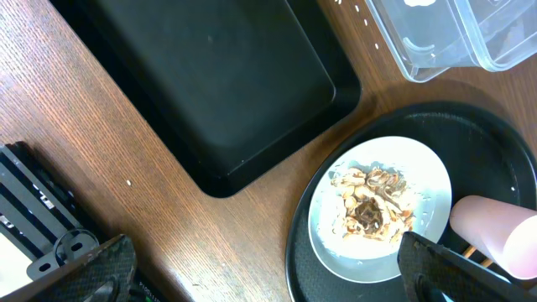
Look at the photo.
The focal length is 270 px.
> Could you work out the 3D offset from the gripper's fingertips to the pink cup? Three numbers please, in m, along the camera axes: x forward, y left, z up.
(0.208, -0.255, -0.049)
